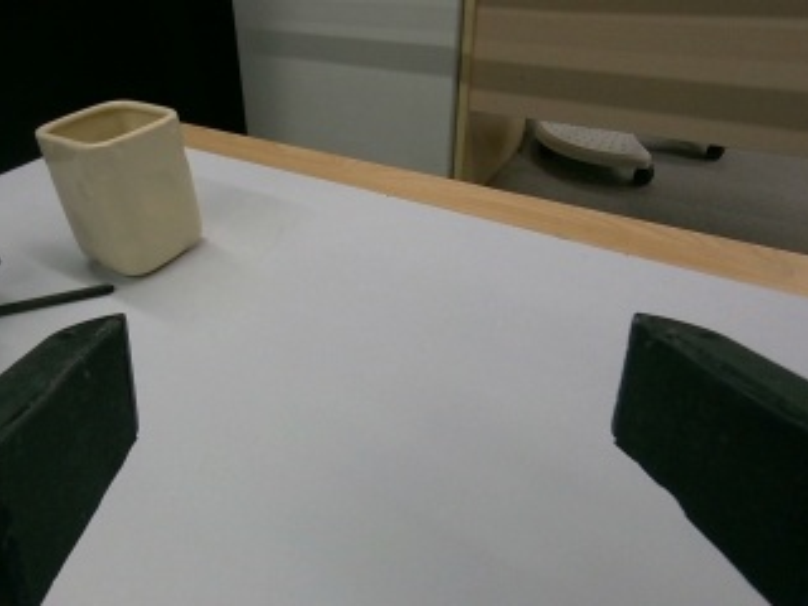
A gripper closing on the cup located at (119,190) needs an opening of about 0.096 metres.
